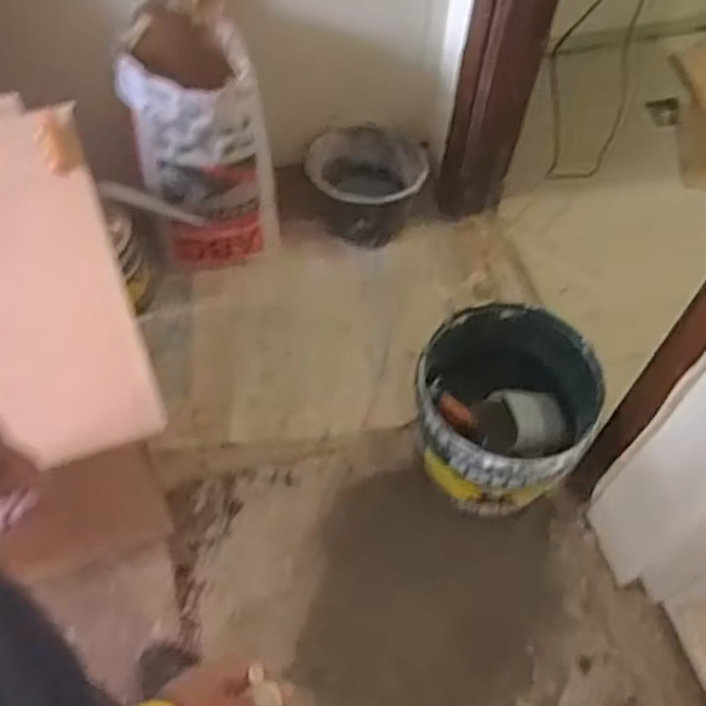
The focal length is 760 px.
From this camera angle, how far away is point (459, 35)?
5.514ft

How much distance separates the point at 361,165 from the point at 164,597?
43.69 inches

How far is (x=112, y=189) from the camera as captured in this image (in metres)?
1.554

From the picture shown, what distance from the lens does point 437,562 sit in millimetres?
1388

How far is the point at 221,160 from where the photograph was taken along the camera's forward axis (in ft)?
5.109

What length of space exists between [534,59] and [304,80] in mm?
504

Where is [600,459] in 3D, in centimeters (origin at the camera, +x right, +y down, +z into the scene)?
(46.6, 20.2, 142.7)

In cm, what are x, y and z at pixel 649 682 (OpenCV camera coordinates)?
(53.8, 59.8, 135.4)

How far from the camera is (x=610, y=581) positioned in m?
1.442

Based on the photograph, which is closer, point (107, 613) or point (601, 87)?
point (107, 613)

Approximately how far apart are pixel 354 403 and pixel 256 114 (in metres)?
0.627

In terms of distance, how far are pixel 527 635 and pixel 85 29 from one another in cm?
137.2

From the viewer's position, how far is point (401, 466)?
1.534m

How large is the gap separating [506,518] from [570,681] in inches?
11.88

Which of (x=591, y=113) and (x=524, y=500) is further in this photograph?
(x=591, y=113)

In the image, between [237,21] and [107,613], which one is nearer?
[107,613]

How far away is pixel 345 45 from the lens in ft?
5.496

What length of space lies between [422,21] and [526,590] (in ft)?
3.903

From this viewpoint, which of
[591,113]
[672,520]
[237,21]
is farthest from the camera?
[591,113]

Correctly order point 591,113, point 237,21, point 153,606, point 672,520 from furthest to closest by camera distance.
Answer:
1. point 591,113
2. point 237,21
3. point 153,606
4. point 672,520

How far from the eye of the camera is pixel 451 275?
182.3 centimetres

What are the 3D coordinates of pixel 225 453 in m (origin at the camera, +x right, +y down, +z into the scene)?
(-0.261, 0.207, 1.560)

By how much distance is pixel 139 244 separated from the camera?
1.707 meters
